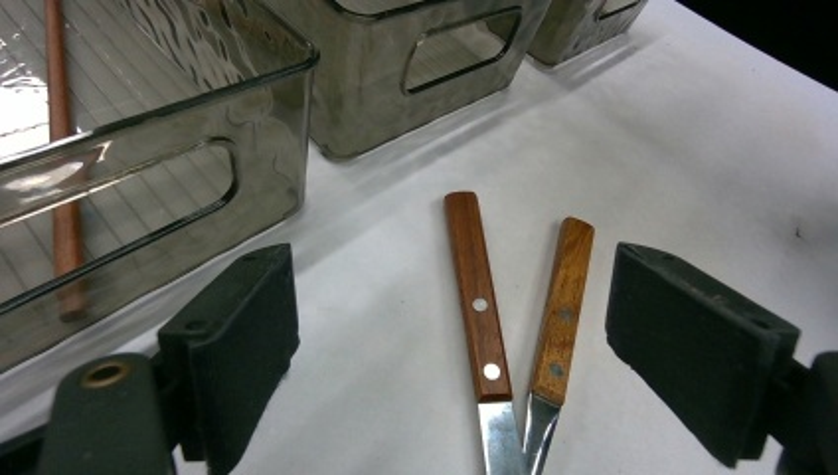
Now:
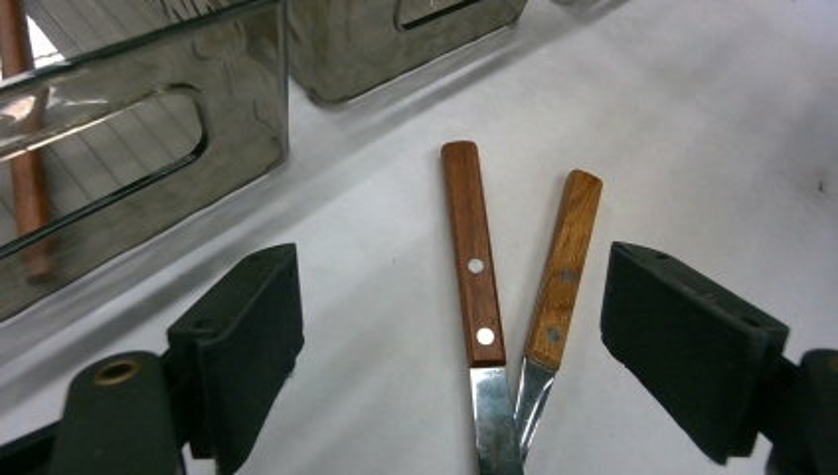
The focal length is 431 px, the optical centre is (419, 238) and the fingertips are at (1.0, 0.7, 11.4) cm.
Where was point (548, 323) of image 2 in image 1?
[551, 359]
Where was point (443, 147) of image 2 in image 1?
[446, 197]
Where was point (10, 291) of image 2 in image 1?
[41, 329]
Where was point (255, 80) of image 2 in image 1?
[279, 137]
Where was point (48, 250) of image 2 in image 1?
[82, 288]
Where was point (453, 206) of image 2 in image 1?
[457, 250]
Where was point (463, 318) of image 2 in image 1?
[469, 355]
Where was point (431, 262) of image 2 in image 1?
[438, 303]
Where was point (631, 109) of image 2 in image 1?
[616, 164]
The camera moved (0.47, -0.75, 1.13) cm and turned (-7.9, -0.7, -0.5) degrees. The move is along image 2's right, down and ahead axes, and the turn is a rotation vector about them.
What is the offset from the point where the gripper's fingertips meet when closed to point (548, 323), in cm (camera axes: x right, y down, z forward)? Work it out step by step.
In image 1: (551, 359)
Lens distortion: small
With the camera's turn undone = (551, 359) rotated by (7.9, 0.7, 0.5) degrees = (552, 298)
Shift in y = 298 - 323 = -25 px
Pixels from centre = 298 - 238 = 60 px
Depth = (focal length × move down - pixels from centre × move ahead) / shift = (431 × (-0.75) - 60 × 1.13) / (-25) = (-323.25 - 67.8) / (-25) = -391.05 / (-25) = 15.6 cm
Right of the camera = (x - centre x) × depth / focal length = (548 - 419) × 15.6 / 431 = 4.7 cm
Down from the camera = (y - centre y) × depth / focal length = (323 - 238) × 15.6 / 431 = 3.1 cm
From the fingertips = (right, down, depth) - fingertips = (4.7, 3.1, 15.6) - (1.0, 0.7, 11.4) = (3.7, 2.4, 4.2) cm
Would closing now pinch that exact spot? no
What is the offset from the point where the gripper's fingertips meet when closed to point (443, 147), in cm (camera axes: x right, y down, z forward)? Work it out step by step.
In image 1: (446, 197)
Lens distortion: small
With the camera's turn undone = (446, 197) rotated by (7.9, 0.7, 0.5) degrees = (453, 136)
Shift in y = 136 - 147 = -11 px
Pixels from centre = 136 - 238 = -102 px
Depth = (focal length × move down - pixels from centre × move ahead) / shift = (431 × (-0.75) - (-102) × 1.13) / (-11) = (-323.25 - (-115.26)) / (-11) = -207.99 / (-11) = 18.9 cm
Right of the camera = (x - centre x) × depth / focal length = (443 - 419) × 18.9 / 431 = 1.1 cm
Down from the camera = (y - centre y) × depth / focal length = (147 - 238) × 18.9 / 431 = -4.0 cm
From the fingertips = (right, down, depth) - fingertips = (1.1, -4.0, 18.9) - (1.0, 0.7, 11.4) = (0.1, -4.7, 7.5) cm
Would closing now pinch that exact spot? no
